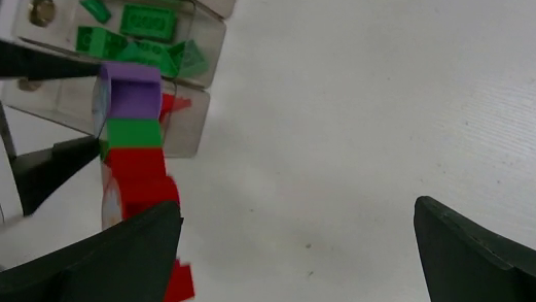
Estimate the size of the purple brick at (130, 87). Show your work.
Real size ≈ 3.6 cm
Endpoints: (130, 117), (131, 62)
Size in the image = √((131 − 130)² + (117 − 62)²) = 55 px
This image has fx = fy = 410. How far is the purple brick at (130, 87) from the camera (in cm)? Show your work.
Depth = focal length × real size ÷ size in the image = 410 × 3.6 ÷ 55 = 26.8 cm
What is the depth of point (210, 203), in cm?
43.8
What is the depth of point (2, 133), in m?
0.22
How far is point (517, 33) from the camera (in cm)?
34.5
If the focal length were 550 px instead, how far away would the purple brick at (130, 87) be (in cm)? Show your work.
Depth = focal length × real size ÷ size in the image = 550 × 3.6 ÷ 55 = 36.0 cm
